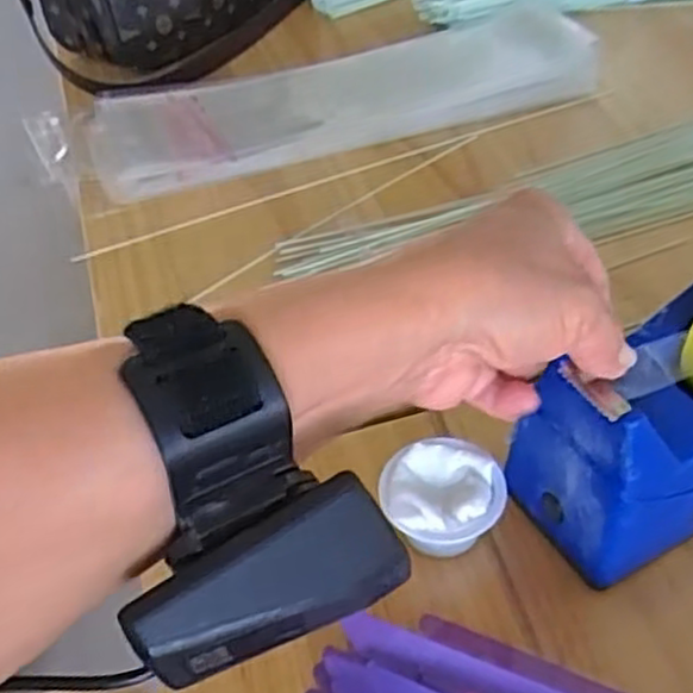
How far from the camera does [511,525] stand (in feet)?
1.282

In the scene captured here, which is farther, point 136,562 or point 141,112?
point 141,112

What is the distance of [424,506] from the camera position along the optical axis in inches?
14.70

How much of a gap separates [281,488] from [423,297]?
6.7 centimetres

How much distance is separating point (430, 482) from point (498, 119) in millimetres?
352

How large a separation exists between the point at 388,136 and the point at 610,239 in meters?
0.180

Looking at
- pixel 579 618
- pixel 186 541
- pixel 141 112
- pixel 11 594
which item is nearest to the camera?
pixel 11 594

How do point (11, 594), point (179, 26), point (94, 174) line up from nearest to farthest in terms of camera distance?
point (11, 594), point (94, 174), point (179, 26)

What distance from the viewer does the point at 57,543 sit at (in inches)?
8.28

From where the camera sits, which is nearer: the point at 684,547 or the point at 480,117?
the point at 684,547

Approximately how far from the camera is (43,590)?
21.1cm

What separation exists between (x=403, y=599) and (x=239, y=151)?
0.332 metres

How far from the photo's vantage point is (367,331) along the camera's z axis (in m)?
0.245

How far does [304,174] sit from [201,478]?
0.430 metres

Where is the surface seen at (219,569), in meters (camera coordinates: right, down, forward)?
(-0.032, 0.057, 0.223)

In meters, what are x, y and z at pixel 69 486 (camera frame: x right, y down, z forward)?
(-0.065, 0.033, 0.208)

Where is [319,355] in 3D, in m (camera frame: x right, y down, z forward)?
(-0.007, 0.003, 0.242)

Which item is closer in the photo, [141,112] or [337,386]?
[337,386]

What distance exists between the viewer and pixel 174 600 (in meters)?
0.219

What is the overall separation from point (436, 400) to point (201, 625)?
106 mm

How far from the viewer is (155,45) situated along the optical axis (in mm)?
702

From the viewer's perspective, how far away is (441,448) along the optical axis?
395 mm

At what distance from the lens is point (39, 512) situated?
8.10 inches
